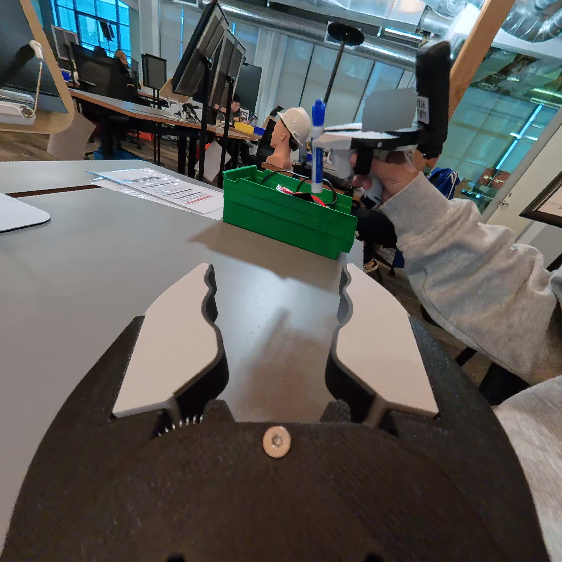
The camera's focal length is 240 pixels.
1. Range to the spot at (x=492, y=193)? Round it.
148 inches.
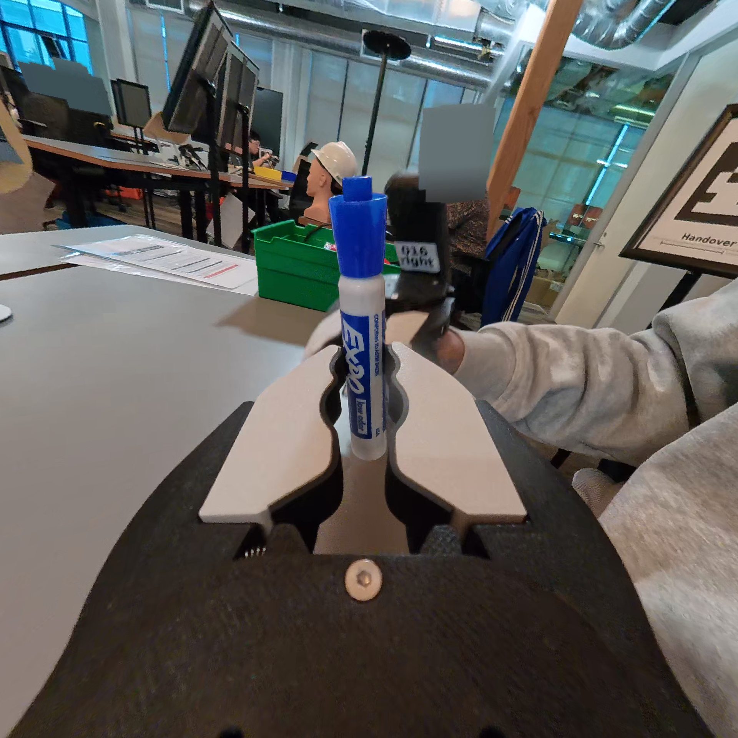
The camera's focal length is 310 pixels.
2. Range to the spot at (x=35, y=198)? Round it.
76 inches.
